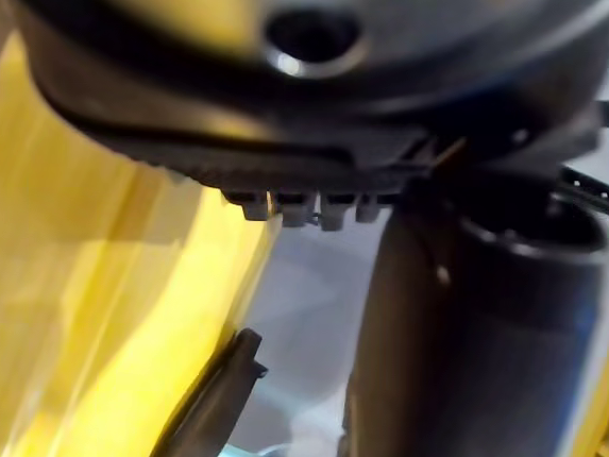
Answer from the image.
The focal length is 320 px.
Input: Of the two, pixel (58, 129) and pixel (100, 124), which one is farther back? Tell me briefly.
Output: Of pixel (58, 129) and pixel (100, 124), the more remote from the camera is pixel (58, 129).
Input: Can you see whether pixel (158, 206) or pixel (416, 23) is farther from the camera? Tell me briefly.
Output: Measured from the camera, the farther of pixel (158, 206) and pixel (416, 23) is pixel (158, 206).
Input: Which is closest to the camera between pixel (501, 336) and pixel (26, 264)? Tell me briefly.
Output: Of pixel (501, 336) and pixel (26, 264), the one in front from the camera's view is pixel (501, 336).
